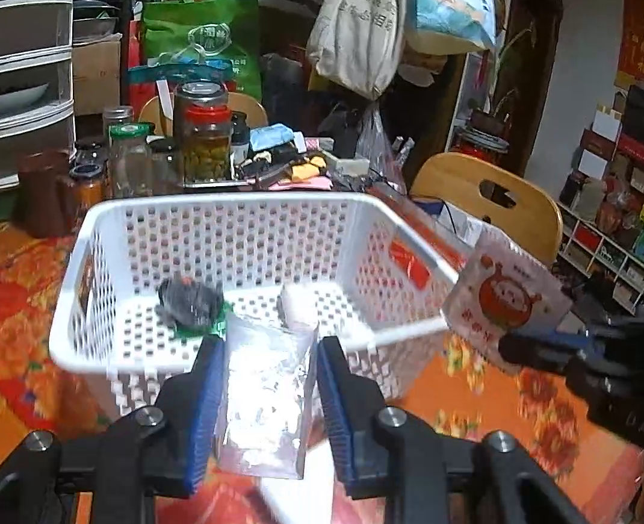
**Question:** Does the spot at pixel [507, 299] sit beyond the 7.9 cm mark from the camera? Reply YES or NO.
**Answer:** YES.

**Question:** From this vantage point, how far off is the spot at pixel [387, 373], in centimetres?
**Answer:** 27.0 cm.

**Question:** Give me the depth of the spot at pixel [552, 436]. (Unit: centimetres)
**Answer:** 31.5 cm.

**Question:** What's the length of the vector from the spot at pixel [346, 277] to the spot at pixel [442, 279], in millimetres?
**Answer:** 162 mm.

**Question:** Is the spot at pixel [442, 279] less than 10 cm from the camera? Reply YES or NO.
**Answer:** NO.

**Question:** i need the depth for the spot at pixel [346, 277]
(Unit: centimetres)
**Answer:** 45.4 cm.

